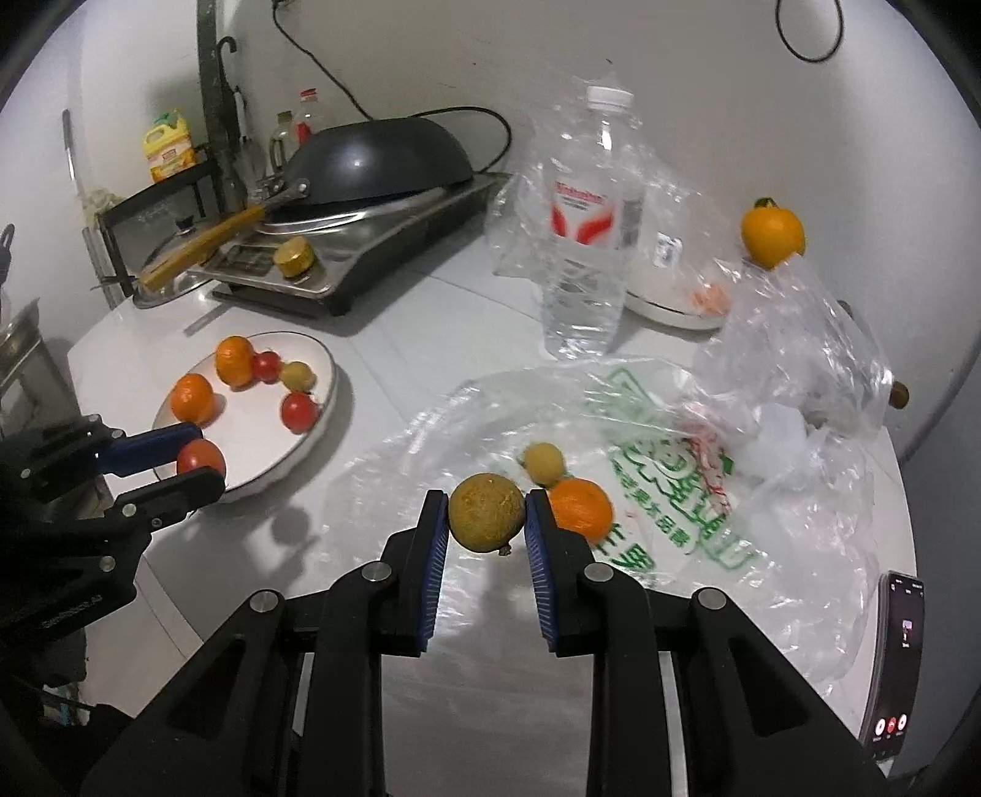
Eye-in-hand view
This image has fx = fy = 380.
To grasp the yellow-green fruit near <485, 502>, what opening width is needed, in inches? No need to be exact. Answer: 1 inch
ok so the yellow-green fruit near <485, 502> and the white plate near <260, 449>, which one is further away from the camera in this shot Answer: the white plate
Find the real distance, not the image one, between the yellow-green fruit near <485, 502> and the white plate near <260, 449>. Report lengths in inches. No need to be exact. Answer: 8 inches
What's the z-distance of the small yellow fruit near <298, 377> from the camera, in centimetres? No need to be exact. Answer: 27 centimetres
